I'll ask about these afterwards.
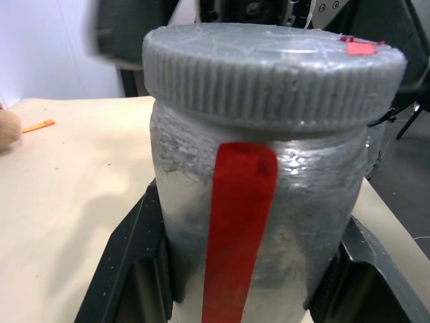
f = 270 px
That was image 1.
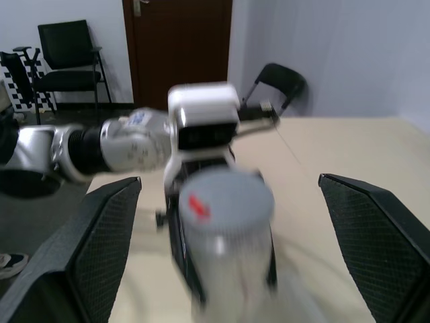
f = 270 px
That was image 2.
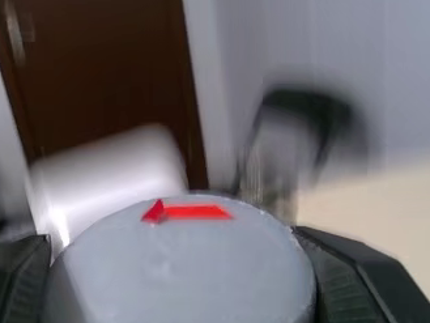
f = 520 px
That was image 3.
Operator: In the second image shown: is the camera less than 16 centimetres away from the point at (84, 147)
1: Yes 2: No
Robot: 2
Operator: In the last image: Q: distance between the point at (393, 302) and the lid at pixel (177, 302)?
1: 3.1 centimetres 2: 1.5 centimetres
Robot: 1
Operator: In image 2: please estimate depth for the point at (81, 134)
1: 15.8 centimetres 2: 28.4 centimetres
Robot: 2
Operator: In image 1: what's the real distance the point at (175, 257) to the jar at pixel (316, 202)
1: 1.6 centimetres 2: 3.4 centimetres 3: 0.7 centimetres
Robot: 2
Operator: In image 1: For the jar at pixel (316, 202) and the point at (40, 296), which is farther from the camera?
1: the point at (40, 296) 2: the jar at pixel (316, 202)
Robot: 1
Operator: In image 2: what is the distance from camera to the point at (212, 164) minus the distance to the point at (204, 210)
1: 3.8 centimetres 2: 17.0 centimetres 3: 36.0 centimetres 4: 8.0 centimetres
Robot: 4
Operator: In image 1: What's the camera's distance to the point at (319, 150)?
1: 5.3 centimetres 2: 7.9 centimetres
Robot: 1
